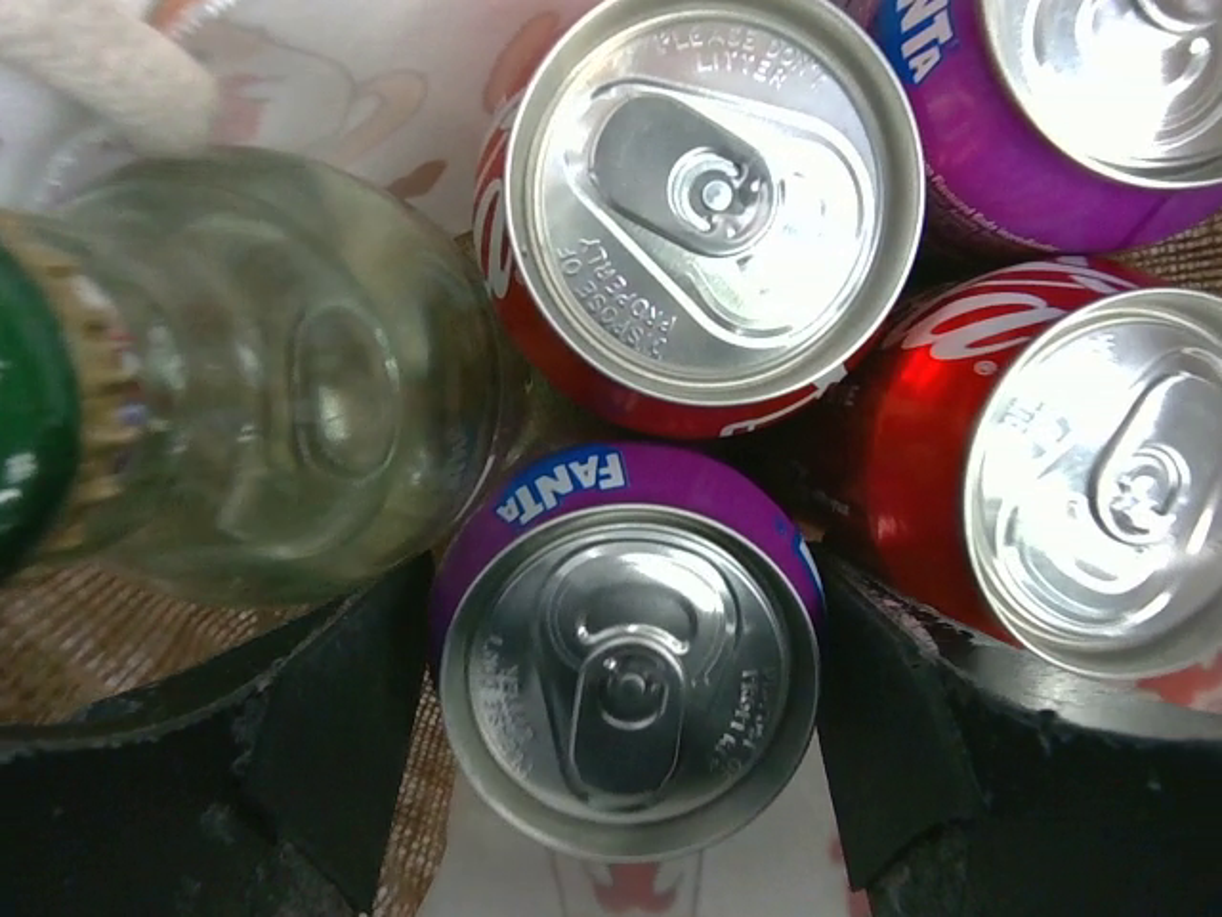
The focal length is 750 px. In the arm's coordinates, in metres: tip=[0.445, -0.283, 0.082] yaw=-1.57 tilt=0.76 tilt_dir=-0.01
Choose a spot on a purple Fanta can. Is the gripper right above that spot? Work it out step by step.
Purple Fanta can: pixel (625, 610)
Going straight down, the gripper lands at: (610, 553)
Offset right in the picture ~ 0.002 m
Offset up in the picture ~ 0.005 m (as if seen from straight overhead; perspective puts the point's pixel below the landing spot)
Picture right, in the arm's axes = (cos(yaw), sin(yaw)) = (cos(-1.57), sin(-1.57)) = (0.001, -1.000)
Picture up, in the arm's axes = (-sin(yaw), cos(yaw)) = (1.000, 0.001)
Move = offset right * picture right + offset up * picture up = 0.002 * (0.001, -1.000) + 0.005 * (1.000, 0.001) = (0.005, -0.002) m
New position = tip + move = (0.445, -0.283) + (0.005, -0.002) = (0.450, -0.285) m
Distance to move = sqrt(0.005**2 + (-0.002)**2) = 0.005 m
Lined up (within 0.02 m)? 0.005 < 0.02, so yes
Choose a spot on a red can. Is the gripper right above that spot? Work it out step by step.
Red can: pixel (690, 151)
Going straight down, the gripper lands at: (610, 553)
Offset right in the picture ~ 0.010 m
Offset up in the picture ~ 0.064 m
Picture right, in the arm's axes = (cos(yaw), sin(yaw)) = (cos(-1.57), sin(-1.57)) = (0.001, -1.000)
Picture up, in the arm's axes = (-sin(yaw), cos(yaw)) = (1.000, 0.001)
Move = offset right * picture right + offset up * picture up = 0.010 * (0.001, -1.000) + 0.064 * (1.000, 0.001) = (0.064, -0.010) m
New position = tip + move = (0.445, -0.283) + (0.064, -0.010) = (0.509, -0.293) m
Distance to move = sqrt(0.064**2 + (-0.010)**2) = 0.065 m
Lined up (within 0.02 m)? 0.065 >= 0.02, so no
